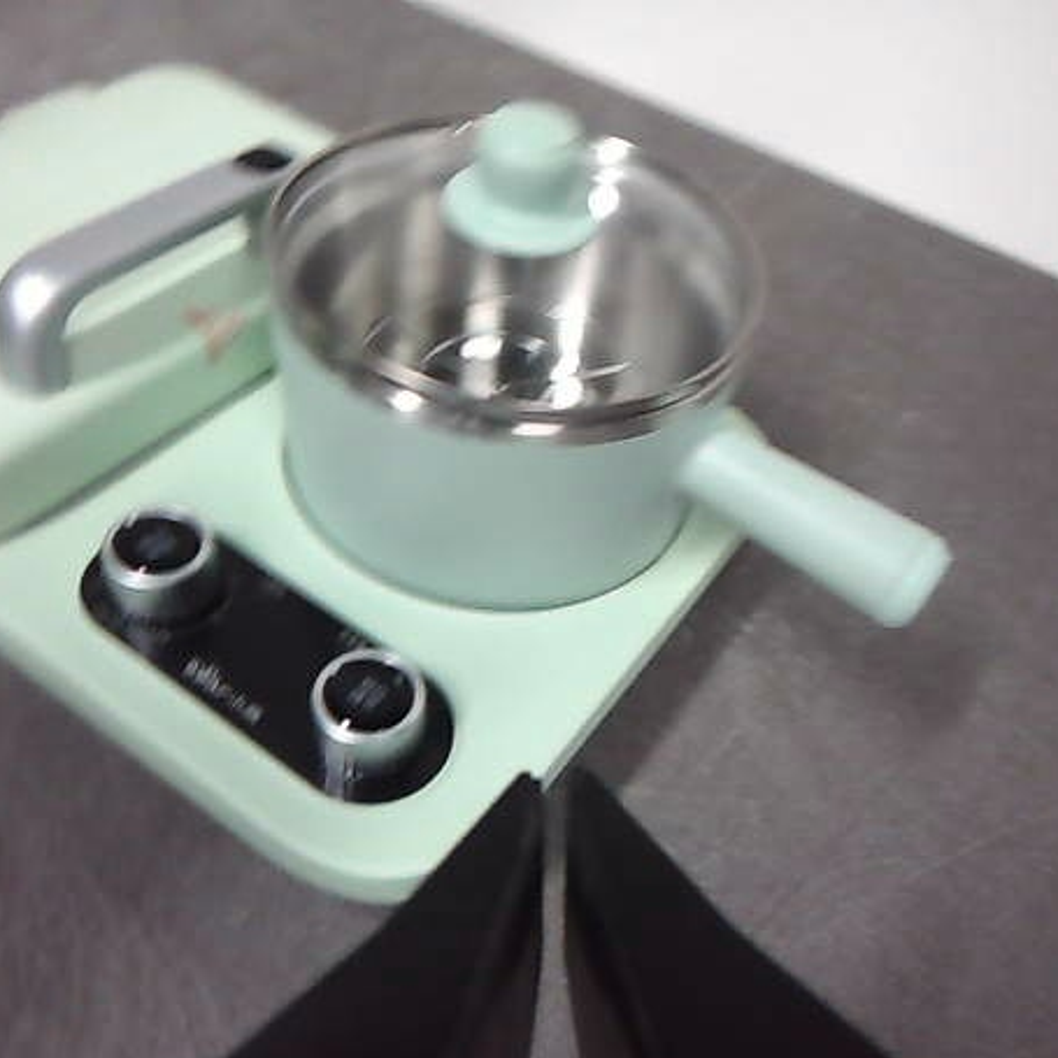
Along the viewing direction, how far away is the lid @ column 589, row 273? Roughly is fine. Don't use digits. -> Thirty-eight centimetres
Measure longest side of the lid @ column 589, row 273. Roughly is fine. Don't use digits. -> Sixteen centimetres
